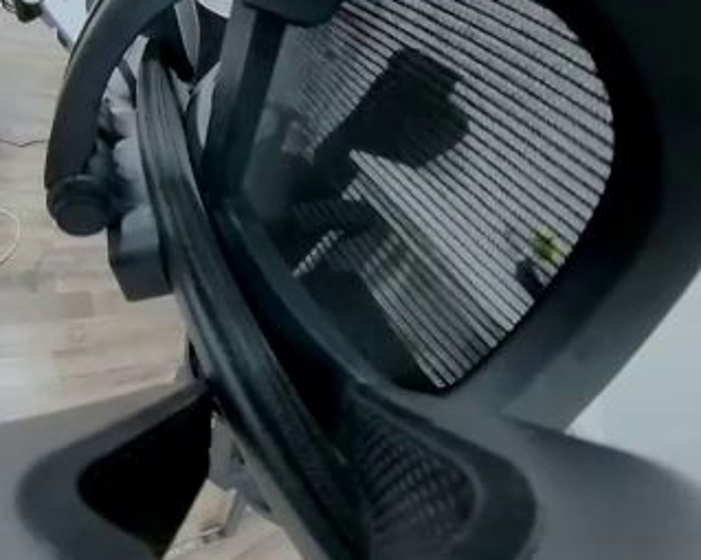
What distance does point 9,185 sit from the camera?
79.2cm

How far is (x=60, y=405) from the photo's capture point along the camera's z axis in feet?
2.17

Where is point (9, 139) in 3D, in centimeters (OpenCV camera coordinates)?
(-145.2, -55.0, 85.8)

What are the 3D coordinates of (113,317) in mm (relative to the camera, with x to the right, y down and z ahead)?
(-732, 147, 878)

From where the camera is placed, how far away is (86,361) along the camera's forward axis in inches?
29.97

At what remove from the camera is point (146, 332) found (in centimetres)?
93.3

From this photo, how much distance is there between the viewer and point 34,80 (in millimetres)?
1090

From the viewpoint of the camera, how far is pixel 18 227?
30.14 inches

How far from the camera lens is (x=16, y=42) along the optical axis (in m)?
1.10

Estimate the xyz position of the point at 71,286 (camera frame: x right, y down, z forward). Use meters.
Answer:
(-0.873, 0.059, 0.824)

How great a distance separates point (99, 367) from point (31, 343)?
0.21 meters

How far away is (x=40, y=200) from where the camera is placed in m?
0.86

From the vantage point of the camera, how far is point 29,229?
79.2 centimetres
